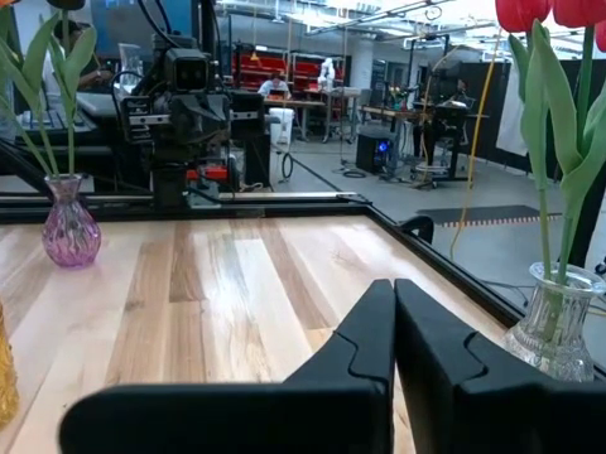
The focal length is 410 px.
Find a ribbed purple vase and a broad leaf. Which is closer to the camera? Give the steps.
Ribbed purple vase: pixel (72, 233), depth ≈ 49.3 cm
Broad leaf: pixel (557, 87), depth ≈ 20.8 cm
Depths: 20.8 < 49.3
Closer: broad leaf
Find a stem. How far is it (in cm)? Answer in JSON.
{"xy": [588, 58], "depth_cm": 19.7}
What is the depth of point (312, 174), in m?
5.18
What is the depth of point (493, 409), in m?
0.05
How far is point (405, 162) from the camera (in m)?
5.70
